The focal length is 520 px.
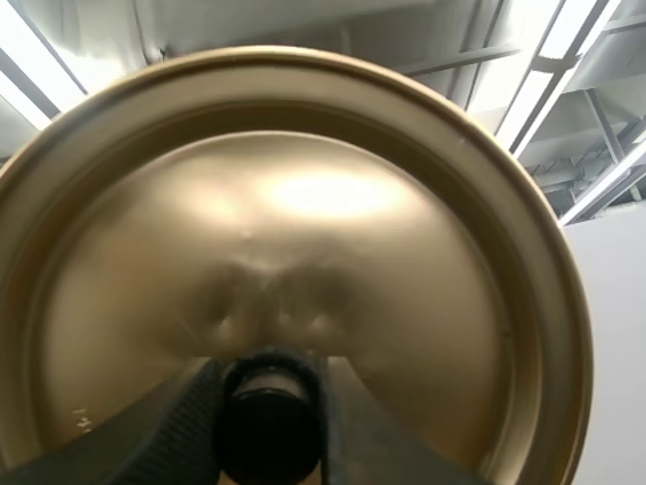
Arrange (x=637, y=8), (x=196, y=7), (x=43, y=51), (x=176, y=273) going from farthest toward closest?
(x=637, y=8)
(x=196, y=7)
(x=43, y=51)
(x=176, y=273)

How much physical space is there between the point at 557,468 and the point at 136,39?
2268 mm

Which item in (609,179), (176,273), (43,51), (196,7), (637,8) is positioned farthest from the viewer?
(609,179)

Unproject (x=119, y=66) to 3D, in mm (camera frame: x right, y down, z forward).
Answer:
(-835, -723, 2133)

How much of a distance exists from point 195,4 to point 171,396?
7.160ft

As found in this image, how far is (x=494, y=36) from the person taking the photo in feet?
8.134

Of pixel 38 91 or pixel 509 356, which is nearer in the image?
pixel 509 356

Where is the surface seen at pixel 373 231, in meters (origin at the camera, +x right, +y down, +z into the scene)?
(0.015, -0.003, 0.154)

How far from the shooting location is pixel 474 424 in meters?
0.156

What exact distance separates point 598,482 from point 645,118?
4928 millimetres

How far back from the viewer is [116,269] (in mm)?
151

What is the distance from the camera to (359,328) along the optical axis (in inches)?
6.01

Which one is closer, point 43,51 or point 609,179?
point 43,51

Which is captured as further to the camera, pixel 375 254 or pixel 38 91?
pixel 38 91

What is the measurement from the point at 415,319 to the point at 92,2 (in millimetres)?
2237

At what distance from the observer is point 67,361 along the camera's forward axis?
150mm

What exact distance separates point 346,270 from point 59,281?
8.4 centimetres

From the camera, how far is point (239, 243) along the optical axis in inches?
5.93

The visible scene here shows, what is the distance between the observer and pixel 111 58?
2103 millimetres

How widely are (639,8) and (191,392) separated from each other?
2978 millimetres

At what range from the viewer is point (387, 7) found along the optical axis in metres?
2.186

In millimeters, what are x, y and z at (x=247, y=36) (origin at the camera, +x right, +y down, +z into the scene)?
(-312, -850, 2153)

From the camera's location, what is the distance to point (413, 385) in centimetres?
15.4
